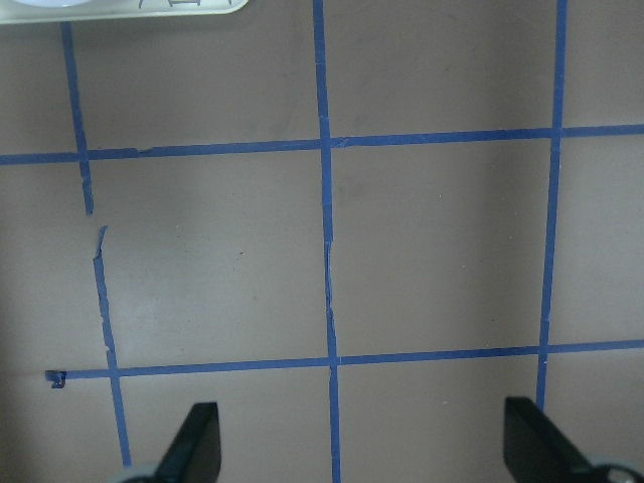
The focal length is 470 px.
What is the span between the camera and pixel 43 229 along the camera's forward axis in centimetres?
48.4

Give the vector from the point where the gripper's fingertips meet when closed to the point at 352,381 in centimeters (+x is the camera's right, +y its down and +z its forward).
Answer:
(2.1, 10.1, 37.0)

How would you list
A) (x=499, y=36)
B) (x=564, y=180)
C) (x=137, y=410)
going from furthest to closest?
1. (x=137, y=410)
2. (x=564, y=180)
3. (x=499, y=36)

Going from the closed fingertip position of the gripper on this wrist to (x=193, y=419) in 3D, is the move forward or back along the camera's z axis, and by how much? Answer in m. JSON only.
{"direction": "back", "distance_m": 0.027}

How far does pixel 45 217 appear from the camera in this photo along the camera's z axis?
48.2cm

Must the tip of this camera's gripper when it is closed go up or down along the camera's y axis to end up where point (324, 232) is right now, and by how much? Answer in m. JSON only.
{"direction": "up", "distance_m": 0.067}

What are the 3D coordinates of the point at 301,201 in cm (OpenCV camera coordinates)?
(-2.4, -4.2, 48.8)

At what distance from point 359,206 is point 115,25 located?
0.296 metres

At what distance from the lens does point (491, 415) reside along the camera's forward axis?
0.543m

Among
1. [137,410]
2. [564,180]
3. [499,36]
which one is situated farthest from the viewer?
[137,410]

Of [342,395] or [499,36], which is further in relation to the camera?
[342,395]

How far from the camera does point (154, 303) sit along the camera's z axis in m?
0.504

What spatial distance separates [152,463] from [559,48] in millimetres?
631

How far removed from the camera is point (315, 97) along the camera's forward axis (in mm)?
467

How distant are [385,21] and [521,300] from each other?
1.069ft

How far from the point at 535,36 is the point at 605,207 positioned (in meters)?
0.193

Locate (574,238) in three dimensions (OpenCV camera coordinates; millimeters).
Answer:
(269, -3, 503)

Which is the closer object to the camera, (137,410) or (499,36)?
(499,36)

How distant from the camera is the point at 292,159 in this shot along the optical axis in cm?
47.9

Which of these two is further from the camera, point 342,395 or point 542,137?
point 342,395

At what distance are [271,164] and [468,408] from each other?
35.5cm

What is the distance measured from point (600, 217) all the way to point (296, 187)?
0.325m

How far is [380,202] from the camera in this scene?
490 mm

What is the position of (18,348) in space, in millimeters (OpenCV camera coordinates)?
(-335, 117, 510)

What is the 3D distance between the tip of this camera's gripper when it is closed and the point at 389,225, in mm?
348

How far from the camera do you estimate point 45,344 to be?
51.0cm

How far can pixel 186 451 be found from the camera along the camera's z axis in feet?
0.381
